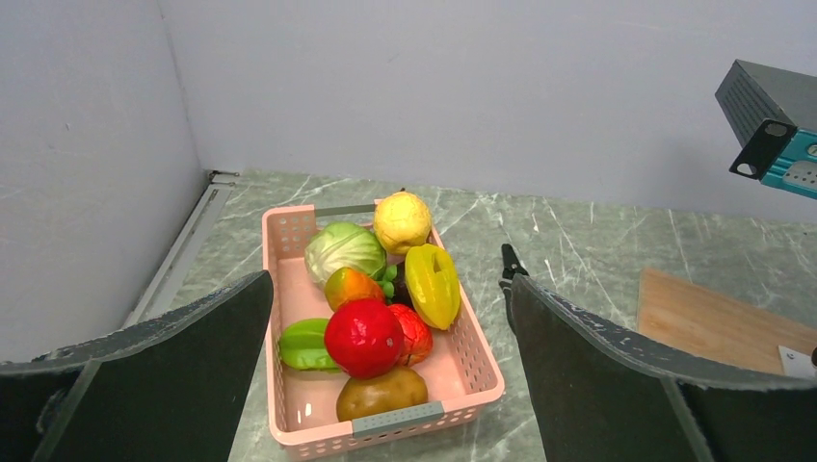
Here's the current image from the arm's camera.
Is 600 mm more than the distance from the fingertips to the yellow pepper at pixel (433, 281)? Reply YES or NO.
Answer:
YES.
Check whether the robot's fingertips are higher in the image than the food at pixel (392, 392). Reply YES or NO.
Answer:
YES.
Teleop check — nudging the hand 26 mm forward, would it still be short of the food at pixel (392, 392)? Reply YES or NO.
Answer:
YES.
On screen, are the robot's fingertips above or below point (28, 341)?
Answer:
The robot's fingertips appear above point (28, 341) in the photo.
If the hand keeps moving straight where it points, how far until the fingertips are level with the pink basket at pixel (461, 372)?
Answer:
93 mm in the pointing direction.
